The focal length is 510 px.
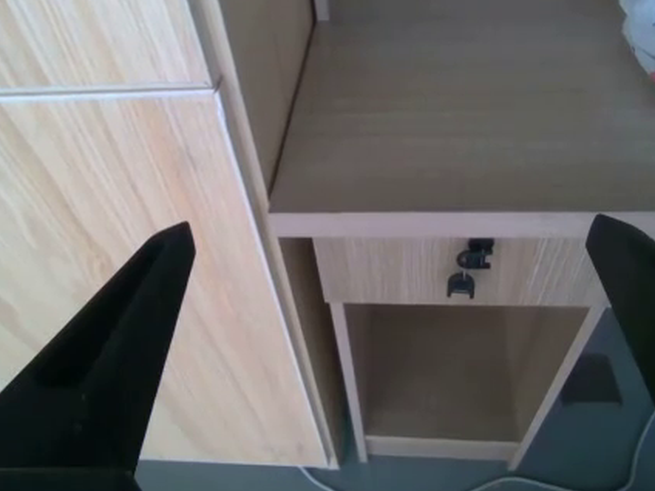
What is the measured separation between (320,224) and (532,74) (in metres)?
0.276

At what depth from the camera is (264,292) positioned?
0.505 m

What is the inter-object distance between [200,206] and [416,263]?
0.194 meters

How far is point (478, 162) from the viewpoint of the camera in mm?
429

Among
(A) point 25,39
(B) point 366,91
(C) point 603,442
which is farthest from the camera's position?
(C) point 603,442

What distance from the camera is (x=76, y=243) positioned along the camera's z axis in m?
0.474

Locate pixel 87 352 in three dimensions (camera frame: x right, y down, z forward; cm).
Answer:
(-4.3, 1.9, 9.1)

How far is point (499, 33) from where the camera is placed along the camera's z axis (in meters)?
0.562

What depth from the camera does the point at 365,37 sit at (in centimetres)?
58.1

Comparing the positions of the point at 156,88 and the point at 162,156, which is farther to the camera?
the point at 162,156

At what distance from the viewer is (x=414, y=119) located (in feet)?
1.560

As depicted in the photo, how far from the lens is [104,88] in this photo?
0.344 m

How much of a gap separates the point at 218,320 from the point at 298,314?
0.092 meters

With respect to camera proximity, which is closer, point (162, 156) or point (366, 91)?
point (162, 156)

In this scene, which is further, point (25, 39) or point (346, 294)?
point (346, 294)

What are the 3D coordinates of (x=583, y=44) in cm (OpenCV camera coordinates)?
(27.0, -21.2, 53.2)

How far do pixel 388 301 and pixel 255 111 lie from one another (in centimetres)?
23.3

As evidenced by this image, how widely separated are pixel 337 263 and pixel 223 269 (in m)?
0.109

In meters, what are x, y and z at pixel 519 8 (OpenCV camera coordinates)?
(0.226, -0.277, 0.594)

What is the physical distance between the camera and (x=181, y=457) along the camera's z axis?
38.44 inches

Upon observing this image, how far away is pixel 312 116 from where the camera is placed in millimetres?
493

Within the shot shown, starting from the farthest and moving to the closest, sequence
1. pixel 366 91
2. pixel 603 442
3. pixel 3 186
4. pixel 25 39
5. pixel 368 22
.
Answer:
pixel 603 442 → pixel 368 22 → pixel 366 91 → pixel 3 186 → pixel 25 39

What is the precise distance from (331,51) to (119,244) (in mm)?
305
